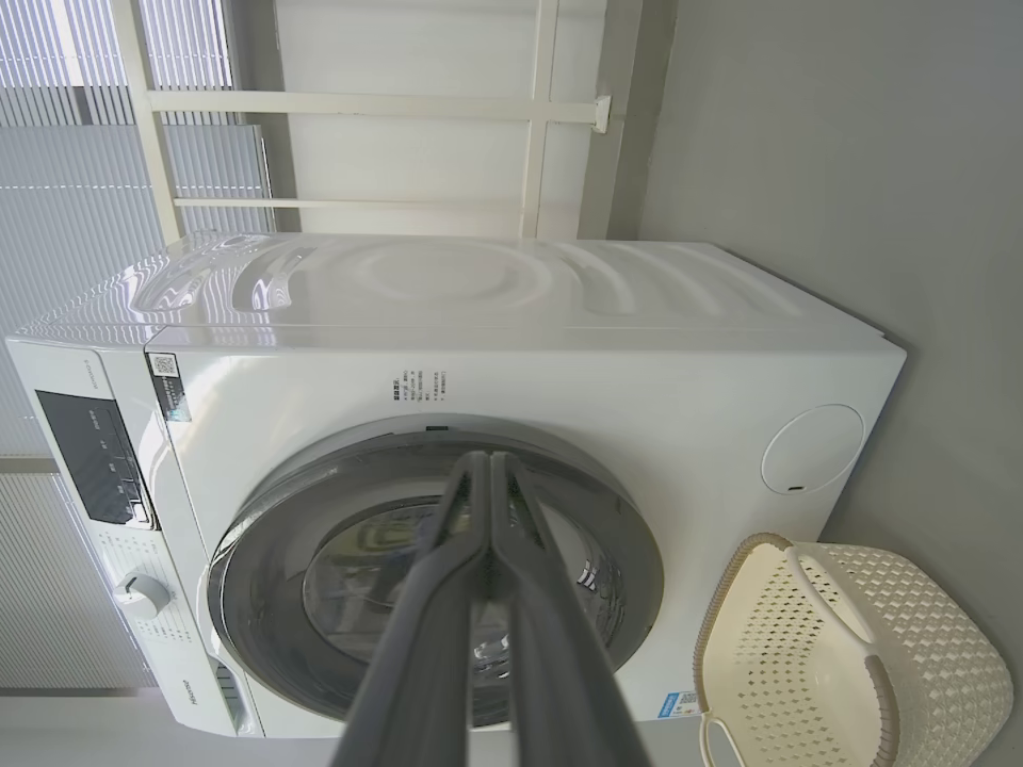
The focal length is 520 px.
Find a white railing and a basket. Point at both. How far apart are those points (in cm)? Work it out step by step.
White railing: pixel (533, 110), depth ≈ 102.4 cm
Basket: pixel (812, 694), depth ≈ 57.6 cm
Gap in the image plane ≈ 92.6 cm
Depth gap = 102.4 - 57.6 = 44.8 cm
Distance = √(gap in the image plane² + depth gap²) = √(92.6² + 44.8²) = 102.9 cm
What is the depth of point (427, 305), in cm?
50.7
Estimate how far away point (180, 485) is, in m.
0.483
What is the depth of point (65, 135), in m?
1.064
